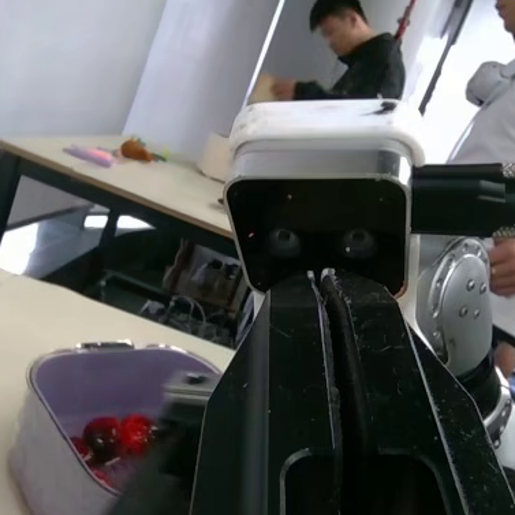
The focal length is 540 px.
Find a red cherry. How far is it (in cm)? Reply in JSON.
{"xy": [135, 430], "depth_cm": 36.1}
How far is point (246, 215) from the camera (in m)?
0.127
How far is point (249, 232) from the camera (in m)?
0.131
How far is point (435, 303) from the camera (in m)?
0.237
